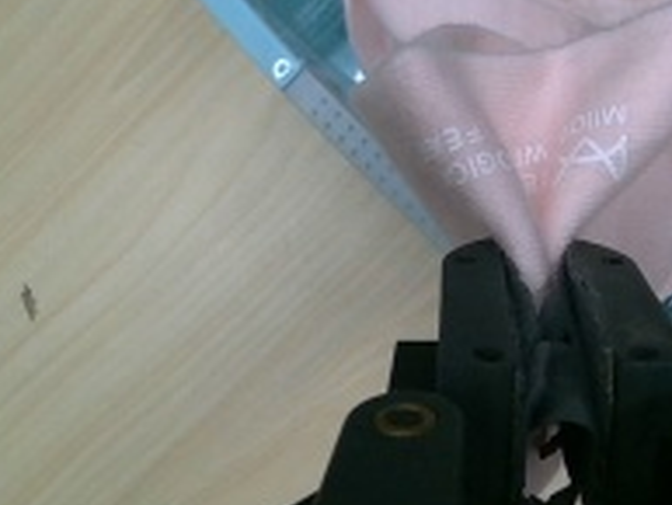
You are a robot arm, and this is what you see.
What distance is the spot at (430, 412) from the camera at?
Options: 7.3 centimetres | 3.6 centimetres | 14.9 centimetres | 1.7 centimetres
7.3 centimetres
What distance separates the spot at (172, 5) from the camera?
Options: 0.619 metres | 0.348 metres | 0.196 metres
0.348 metres
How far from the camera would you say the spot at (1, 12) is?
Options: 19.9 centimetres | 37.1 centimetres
37.1 centimetres
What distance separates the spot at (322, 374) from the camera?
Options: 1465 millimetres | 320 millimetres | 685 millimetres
320 millimetres
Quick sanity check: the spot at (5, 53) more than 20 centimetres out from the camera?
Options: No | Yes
Yes
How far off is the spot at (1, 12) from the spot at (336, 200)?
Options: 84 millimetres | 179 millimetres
179 millimetres
